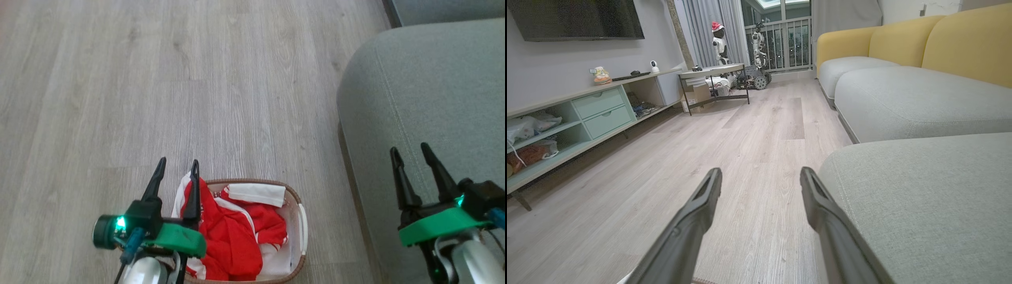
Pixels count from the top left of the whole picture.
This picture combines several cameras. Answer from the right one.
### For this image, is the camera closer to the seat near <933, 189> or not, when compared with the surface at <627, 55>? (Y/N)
Y

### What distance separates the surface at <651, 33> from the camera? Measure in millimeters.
approximately 2433 mm

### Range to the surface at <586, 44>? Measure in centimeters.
approximately 168.2 cm

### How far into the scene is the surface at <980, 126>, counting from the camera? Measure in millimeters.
approximately 542 mm

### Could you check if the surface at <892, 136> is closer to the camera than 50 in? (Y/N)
Y

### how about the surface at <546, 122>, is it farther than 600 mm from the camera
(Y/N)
Y

